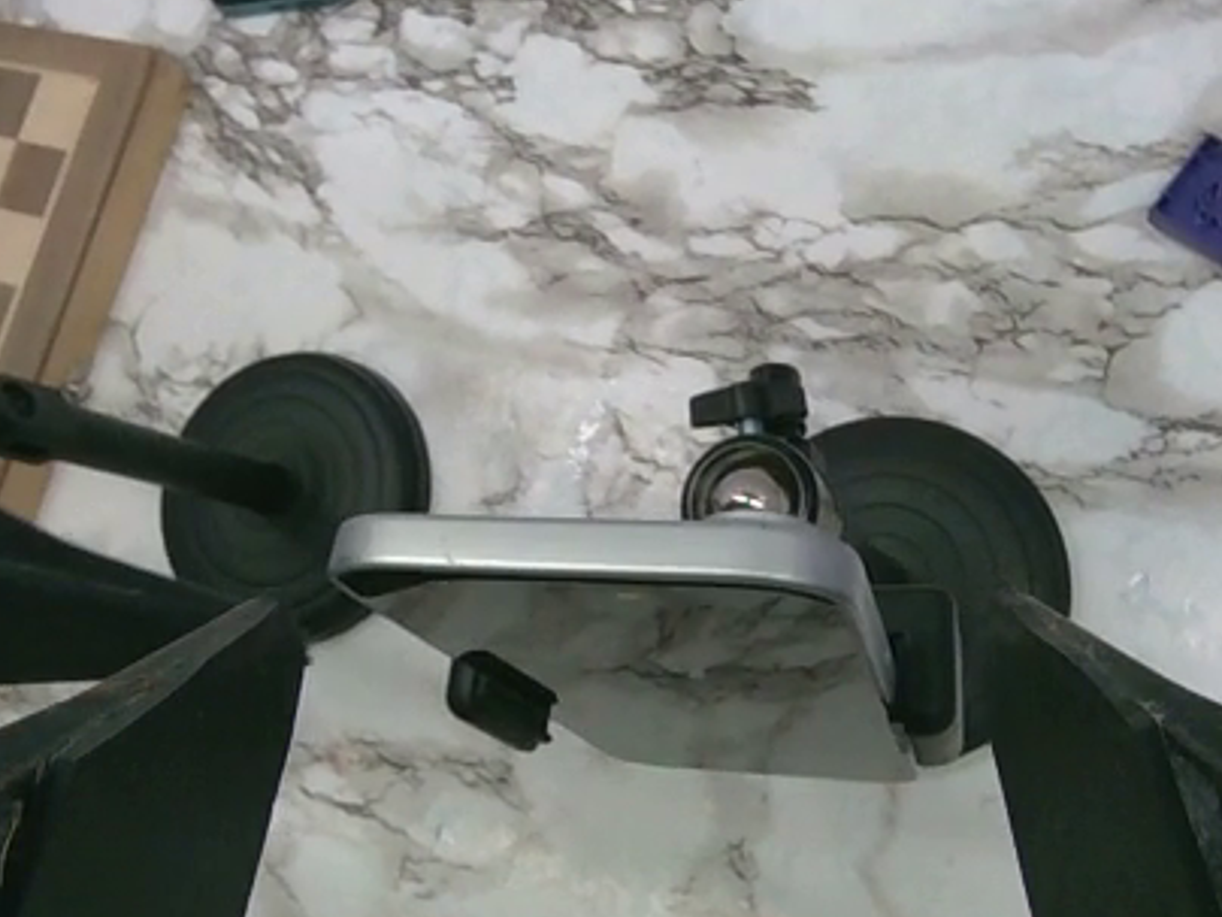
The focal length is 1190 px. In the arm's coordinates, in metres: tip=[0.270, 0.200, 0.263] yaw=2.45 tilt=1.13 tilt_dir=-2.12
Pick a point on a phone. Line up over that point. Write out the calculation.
Phone: pixel (612, 652)
Where the gripper would land: (764, 662)
Error right in the image ≈ -0.030 m
Error up in the image ≈ 0.004 m
Image right, in the arm's axes = (cos(yaw), sin(yaw)) = (cos(2.45), sin(2.45)) = (-0.770, 0.638)
Image up, in the arm's axes = (-sin(yaw), cos(yaw)) = (-0.638, -0.770)
Move = error right × image right + error up × image up = -0.030 × (-0.770, 0.638) + 0.004 × (-0.638, -0.770) = (0.021, -0.022) m
Target = tip + move = (0.270, 0.200) + (0.021, -0.022) = (0.291, 0.178) m
Distance to move = √(0.021² + (-0.022)²) = 0.030 m
Lined up before moving (within 0.02 m)? 0.030 ≥ 0.02, so no
